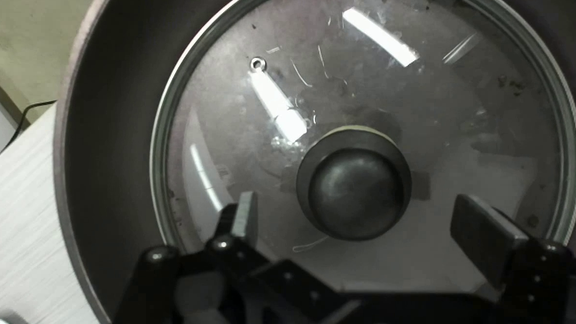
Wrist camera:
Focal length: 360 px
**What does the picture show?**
A robot gripper is above a clear lid with a round black knob, which sits inside a large dark pan.

**Kindly provide the distance between point (377, 123) and the pan at (108, 135).**
167 millimeters

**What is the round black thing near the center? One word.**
Knob

**Of point (12, 18) and point (55, 266), is the latter farther from the camera?**
No

**If I drew a straight line from point (422, 93) to point (528, 174), how long would it be?**
79 millimeters

**Estimate how far from the lens the pan at (108, 135) is.**
217 millimeters

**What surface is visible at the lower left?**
A pale, whitish surface with a faint grain is visible there.

